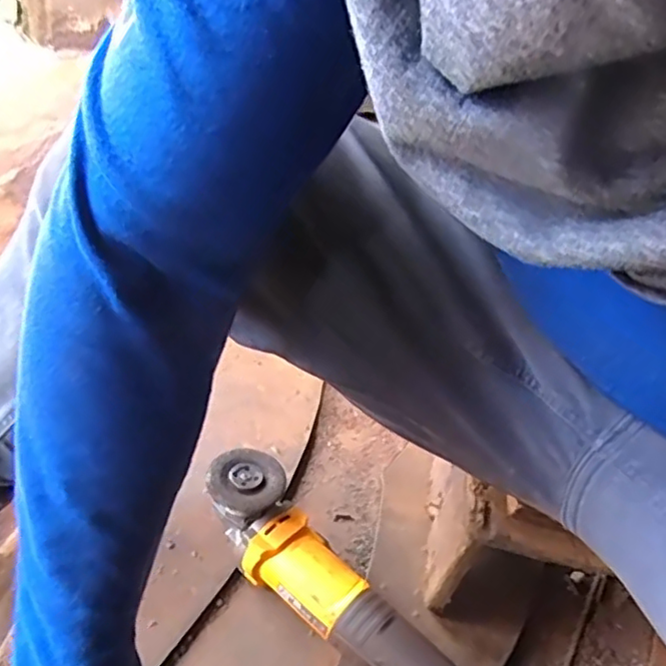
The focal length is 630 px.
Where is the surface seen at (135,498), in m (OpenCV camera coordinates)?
(-0.105, 0.088, 0.322)

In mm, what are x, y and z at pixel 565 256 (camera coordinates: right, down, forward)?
(69, -21, 199)

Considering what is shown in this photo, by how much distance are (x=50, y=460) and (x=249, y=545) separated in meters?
0.27

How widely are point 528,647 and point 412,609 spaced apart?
4.49 inches

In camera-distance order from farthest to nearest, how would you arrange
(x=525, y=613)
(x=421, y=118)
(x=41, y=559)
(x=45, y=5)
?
(x=45, y=5)
(x=525, y=613)
(x=41, y=559)
(x=421, y=118)

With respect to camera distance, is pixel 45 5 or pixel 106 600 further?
pixel 45 5

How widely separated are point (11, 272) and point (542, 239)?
36.8 centimetres

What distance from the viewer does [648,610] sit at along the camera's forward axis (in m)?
0.36

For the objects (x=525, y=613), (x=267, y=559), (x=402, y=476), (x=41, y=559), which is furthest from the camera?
(x=402, y=476)

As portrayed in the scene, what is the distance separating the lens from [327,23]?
0.831 ft

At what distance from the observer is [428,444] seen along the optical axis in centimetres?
45.5

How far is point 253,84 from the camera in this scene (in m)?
0.26

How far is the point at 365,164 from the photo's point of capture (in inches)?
15.22

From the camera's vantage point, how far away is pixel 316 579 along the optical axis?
517 millimetres

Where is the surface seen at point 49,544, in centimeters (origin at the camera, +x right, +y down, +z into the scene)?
(-14.6, 10.9, 30.4)

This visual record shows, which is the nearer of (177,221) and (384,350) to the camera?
(177,221)

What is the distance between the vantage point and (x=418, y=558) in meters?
0.62

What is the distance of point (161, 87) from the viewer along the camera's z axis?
256 mm

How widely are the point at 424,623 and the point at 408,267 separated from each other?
0.35 meters

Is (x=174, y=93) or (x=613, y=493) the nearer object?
(x=174, y=93)

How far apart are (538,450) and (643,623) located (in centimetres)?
35.6

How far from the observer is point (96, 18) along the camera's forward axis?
233.4 cm

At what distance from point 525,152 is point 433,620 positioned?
19.56 inches
